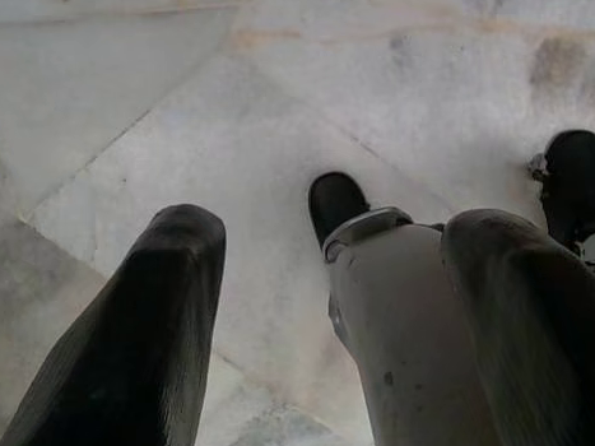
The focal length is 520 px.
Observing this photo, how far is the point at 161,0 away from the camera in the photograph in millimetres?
592

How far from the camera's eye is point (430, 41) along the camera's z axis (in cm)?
59.7

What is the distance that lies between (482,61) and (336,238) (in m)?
0.34

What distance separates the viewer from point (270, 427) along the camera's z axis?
0.67 metres

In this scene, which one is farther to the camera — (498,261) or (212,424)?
(212,424)

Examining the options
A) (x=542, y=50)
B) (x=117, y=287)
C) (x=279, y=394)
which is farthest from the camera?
(x=279, y=394)

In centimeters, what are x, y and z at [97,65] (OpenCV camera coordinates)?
(-23.3, -18.4, 60.3)

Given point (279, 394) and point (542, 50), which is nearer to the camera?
point (542, 50)

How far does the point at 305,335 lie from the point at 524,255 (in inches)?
23.23

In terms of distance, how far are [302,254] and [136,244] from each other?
55.7 centimetres

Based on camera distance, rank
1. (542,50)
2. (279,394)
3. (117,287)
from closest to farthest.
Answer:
1. (117,287)
2. (542,50)
3. (279,394)

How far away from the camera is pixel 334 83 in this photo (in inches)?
23.81

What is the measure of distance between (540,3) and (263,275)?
1.506ft

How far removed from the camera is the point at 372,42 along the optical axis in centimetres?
59.7

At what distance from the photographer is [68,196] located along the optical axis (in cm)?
62.8

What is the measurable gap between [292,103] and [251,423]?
401 millimetres

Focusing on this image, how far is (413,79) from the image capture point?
1.980 ft

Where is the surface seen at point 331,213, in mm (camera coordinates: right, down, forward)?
(40, -11, 590)

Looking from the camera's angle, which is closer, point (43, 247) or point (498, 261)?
point (498, 261)

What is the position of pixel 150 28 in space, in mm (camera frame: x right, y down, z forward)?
(-169, -226, 596)

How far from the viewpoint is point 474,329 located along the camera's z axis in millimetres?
91

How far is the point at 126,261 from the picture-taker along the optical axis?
0.247 feet
